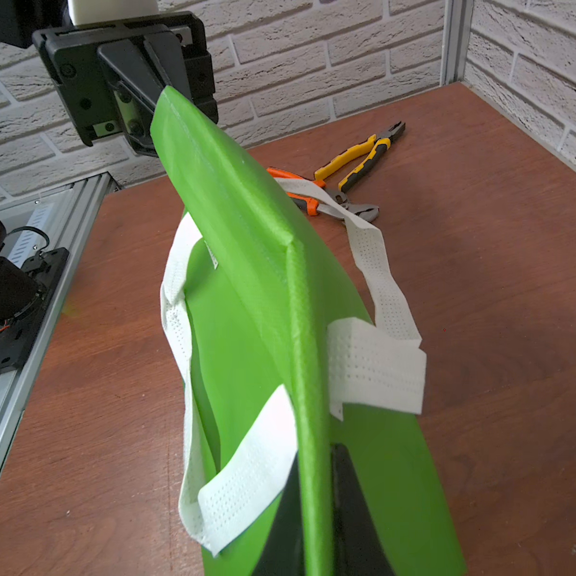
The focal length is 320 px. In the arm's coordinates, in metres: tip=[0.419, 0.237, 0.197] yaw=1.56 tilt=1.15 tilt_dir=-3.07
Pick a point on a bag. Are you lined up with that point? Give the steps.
Bag: at (311, 490)
Where the gripper would land, going straight down: (324, 467)
Offset right in the image ≈ 0.002 m
Offset up in the image ≈ -0.010 m
Image right, in the arm's axes = (cos(yaw), sin(yaw)) = (cos(1.56), sin(1.56)) = (0.011, 1.000)
Image up, in the arm's axes = (-sin(yaw), cos(yaw)) = (-1.000, 0.011)
Move = offset right × image right + offset up × image up = 0.002 × (0.011, 1.000) + (-0.010) × (-1.000, 0.011) = (0.010, 0.002) m
Goal = tip + move = (0.419, 0.237) + (0.010, 0.002) = (0.429, 0.239) m
Length of the move = √(0.010² + 0.002²) = 0.010 m
Lined up (within 0.02 m)? 0.010 < 0.02, so yes
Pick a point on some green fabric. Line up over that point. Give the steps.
Green fabric: at (307, 284)
Where the gripper would land, going straight down: (324, 467)
Offset right in the image ≈ 0.002 m
Offset up in the image ≈ 0.035 m
Image right, in the arm's axes = (cos(yaw), sin(yaw)) = (cos(1.56), sin(1.56)) = (0.011, 1.000)
Image up, in the arm's axes = (-sin(yaw), cos(yaw)) = (-1.000, 0.011)
Move = offset right × image right + offset up × image up = 0.002 × (0.011, 1.000) + 0.035 × (-1.000, 0.011) = (-0.035, 0.002) m
Goal = tip + move = (0.419, 0.237) + (-0.035, 0.002) = (0.384, 0.239) m
Length of the move = √((-0.035)² + 0.002²) = 0.035 m
Already lined up (within 0.02 m)? 0.035 ≥ 0.02, so no
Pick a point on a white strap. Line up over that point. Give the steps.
White strap: at (221, 507)
Where the gripper would land, going straight down: (324, 467)
Offset right in the image ≈ -0.071 m
Offset up in the image ≈ 0.000 m
Image right, in the arm's axes = (cos(yaw), sin(yaw)) = (cos(1.56), sin(1.56)) = (0.011, 1.000)
Image up, in the arm's axes = (-sin(yaw), cos(yaw)) = (-1.000, 0.011)
Move = offset right × image right + offset up × image up = -0.071 × (0.011, 1.000) + 0.000 × (-1.000, 0.011) = (-0.001, -0.071) m
Goal = tip + move = (0.419, 0.237) + (-0.001, -0.071) = (0.418, 0.166) m
Length of the move = √((-0.001)² + (-0.071)²) = 0.071 m
Already lined up (within 0.02 m)? 0.071 ≥ 0.02, so no
